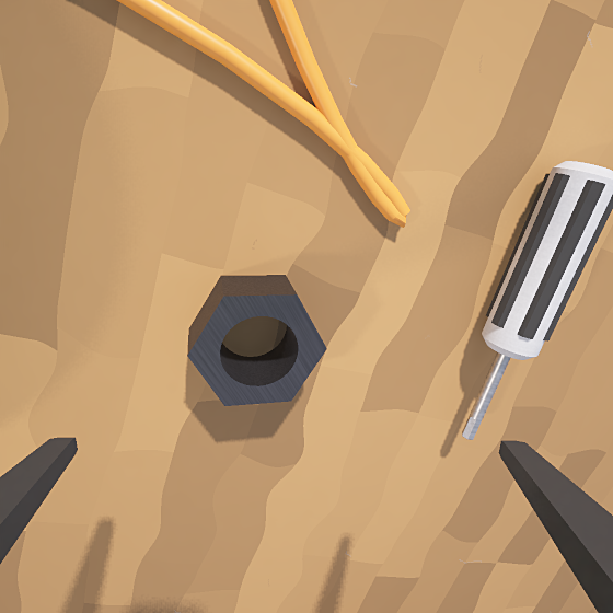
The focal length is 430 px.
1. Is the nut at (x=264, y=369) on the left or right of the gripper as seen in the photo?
Hmm, left.
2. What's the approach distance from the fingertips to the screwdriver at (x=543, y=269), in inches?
Roughly 2.4 inches.
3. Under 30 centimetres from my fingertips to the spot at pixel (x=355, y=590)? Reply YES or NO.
YES
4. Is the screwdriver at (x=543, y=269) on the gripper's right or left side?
Right, no doubt.
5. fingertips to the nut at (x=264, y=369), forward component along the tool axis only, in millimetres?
I'd say 51 millimetres.
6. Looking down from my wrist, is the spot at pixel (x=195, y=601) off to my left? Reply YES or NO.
YES
